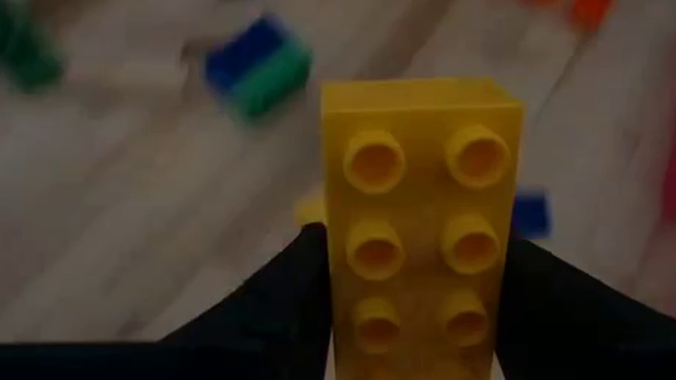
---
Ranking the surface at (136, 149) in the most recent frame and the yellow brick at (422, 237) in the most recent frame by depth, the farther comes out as the surface at (136, 149) in the most recent frame.
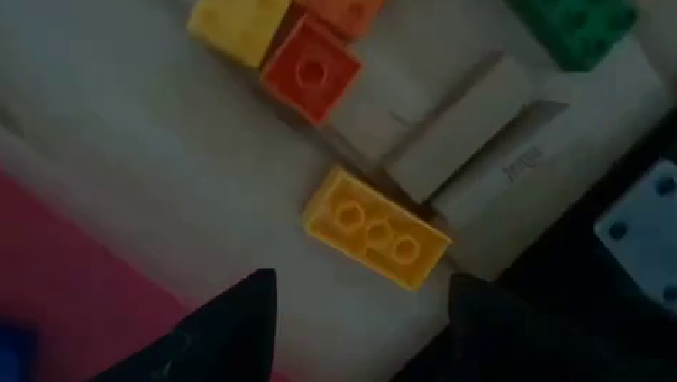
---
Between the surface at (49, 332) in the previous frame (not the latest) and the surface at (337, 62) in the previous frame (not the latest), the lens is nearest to the surface at (49, 332) in the previous frame (not the latest).
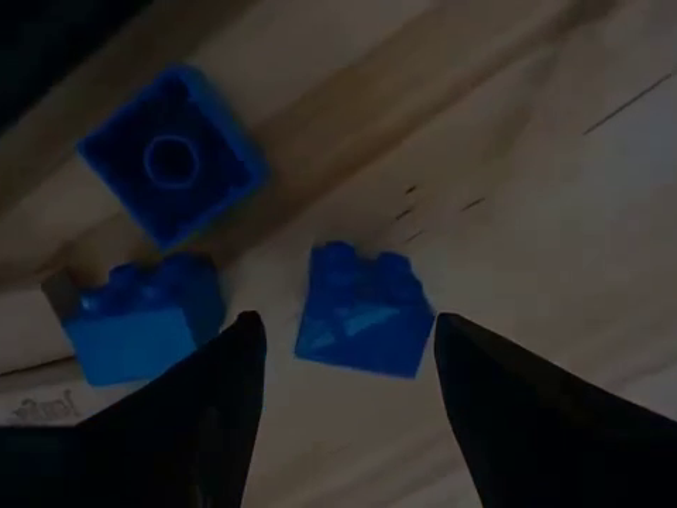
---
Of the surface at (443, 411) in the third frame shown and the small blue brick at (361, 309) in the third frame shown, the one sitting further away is the surface at (443, 411) in the third frame shown.
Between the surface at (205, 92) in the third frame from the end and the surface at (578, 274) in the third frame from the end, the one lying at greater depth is the surface at (205, 92) in the third frame from the end.
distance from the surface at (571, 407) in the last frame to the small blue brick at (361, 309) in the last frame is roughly 0.053 metres
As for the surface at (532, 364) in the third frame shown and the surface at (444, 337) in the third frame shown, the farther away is the surface at (444, 337) in the third frame shown.
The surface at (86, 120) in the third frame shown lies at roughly 0.123 metres from the camera.
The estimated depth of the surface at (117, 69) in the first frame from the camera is 0.324 metres.
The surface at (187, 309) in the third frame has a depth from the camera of 0.111 metres.
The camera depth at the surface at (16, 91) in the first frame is 0.327 metres.
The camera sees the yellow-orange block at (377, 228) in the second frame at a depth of 0.218 metres.
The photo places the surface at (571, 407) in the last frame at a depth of 0.065 metres.
